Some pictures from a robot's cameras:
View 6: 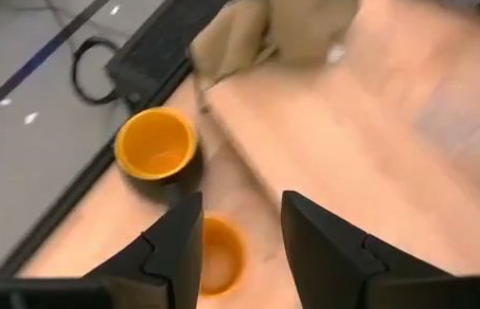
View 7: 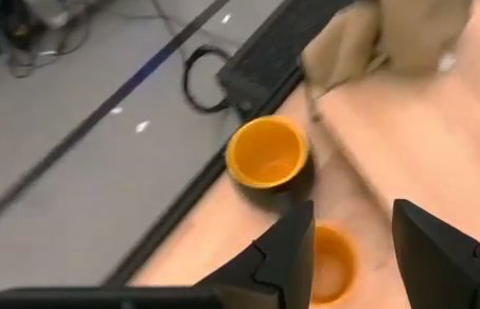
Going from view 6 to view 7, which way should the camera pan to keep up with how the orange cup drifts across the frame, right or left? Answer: right
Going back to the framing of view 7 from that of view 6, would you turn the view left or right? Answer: left
